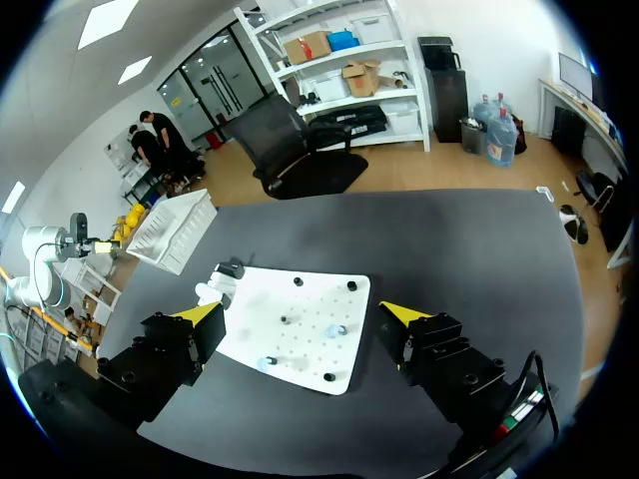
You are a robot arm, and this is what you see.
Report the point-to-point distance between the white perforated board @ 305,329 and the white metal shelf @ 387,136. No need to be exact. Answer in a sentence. From the white perforated board @ 305,329 to the white metal shelf @ 387,136 it is 73 in.
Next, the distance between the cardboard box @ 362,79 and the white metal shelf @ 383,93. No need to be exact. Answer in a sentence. Taking depth into account, the cardboard box @ 362,79 and the white metal shelf @ 383,93 are 8 in apart.
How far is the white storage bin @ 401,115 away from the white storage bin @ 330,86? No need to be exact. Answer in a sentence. The Euclidean distance from the white storage bin @ 401,115 to the white storage bin @ 330,86 measures 25 in.
